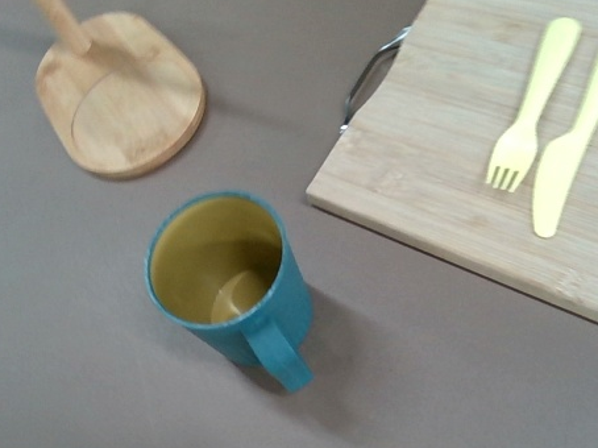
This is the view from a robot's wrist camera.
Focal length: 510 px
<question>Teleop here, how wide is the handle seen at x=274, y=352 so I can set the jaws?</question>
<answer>0.7 inches</answer>
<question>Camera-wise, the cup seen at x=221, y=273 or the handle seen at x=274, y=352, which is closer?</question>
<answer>The handle</answer>
